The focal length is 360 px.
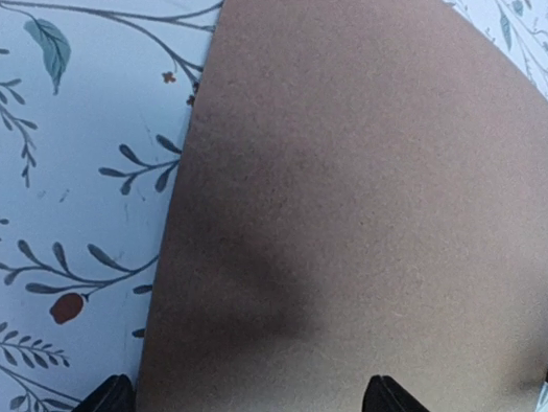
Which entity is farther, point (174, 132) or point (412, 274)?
point (412, 274)

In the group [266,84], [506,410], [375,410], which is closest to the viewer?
[375,410]

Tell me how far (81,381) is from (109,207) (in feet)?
0.174

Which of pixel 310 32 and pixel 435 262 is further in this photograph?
pixel 435 262

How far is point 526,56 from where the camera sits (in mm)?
207

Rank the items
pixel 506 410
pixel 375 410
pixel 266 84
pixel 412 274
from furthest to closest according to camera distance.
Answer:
pixel 506 410 > pixel 412 274 > pixel 266 84 > pixel 375 410

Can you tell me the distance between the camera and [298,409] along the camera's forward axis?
0.115 metres

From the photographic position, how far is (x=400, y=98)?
0.141 m

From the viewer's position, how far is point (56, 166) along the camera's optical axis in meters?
0.086

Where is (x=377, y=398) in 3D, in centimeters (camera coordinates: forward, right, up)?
(8.6, 2.9, -5.3)

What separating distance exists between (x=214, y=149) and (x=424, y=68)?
110 millimetres

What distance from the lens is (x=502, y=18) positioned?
0.643ft

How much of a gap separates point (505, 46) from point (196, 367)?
0.259 metres

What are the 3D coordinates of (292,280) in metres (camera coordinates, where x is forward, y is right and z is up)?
(0.116, 0.006, -0.025)

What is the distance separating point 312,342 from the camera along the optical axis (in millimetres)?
118

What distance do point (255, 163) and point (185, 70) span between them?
3.7cm

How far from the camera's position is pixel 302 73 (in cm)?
12.1

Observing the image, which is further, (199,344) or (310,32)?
(310,32)

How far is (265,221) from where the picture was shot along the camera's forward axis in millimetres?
112

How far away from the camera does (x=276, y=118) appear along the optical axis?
4.55 inches

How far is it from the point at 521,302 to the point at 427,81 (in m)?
0.151

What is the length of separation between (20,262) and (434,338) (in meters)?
0.166

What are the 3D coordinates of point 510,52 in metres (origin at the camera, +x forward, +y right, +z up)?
(0.195, 0.165, 0.106)
